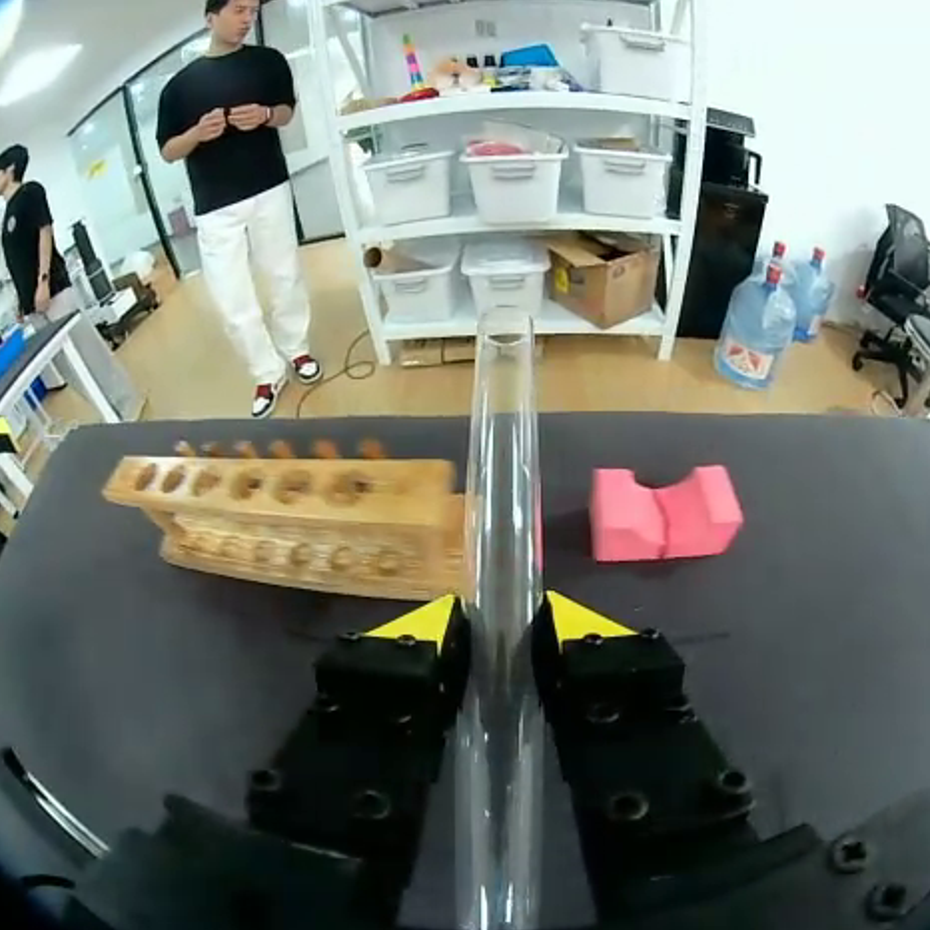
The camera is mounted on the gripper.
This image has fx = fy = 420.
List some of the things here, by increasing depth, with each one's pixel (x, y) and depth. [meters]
- wooden test tube rack: [360, 527]; 0.169 m
- pink foam block: [699, 515]; 0.224 m
- white metal shelf: [485, 102]; 0.932 m
- white plastic storage bin: [509, 188]; 1.053 m
- white plastic storage bin: [615, 182]; 1.084 m
- white plastic storage bin: [414, 184]; 1.110 m
- white metal shelf: [464, 220]; 1.204 m
- large blue water bottle: [761, 318]; 1.262 m
- cardboard box: [605, 280]; 1.320 m
- white plastic storage bin: [505, 270]; 1.355 m
- white plastic storage bin: [428, 294]; 1.439 m
- large blue water bottle: [811, 290]; 1.483 m
- white metal shelf: [553, 318]; 1.525 m

